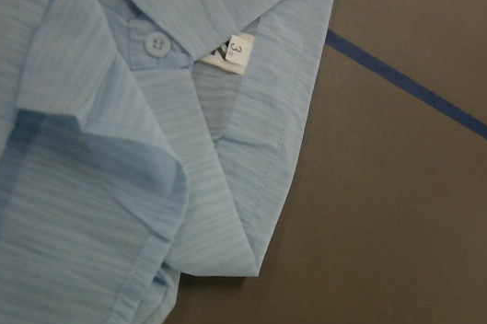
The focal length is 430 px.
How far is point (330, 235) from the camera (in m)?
0.232
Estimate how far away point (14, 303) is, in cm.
16.5
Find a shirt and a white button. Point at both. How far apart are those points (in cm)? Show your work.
Shirt: pixel (135, 163), depth ≈ 18.9 cm
White button: pixel (157, 44), depth ≈ 20.8 cm
Offset in the image plane ≈ 6.1 cm
Depth offset = 20.8 − 18.9 = 1.9 cm
Straight-line distance = √(offset in the image plane² + depth offset²) = √(6.1² + 1.9²) = 6.4 cm
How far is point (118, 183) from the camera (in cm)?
18.5
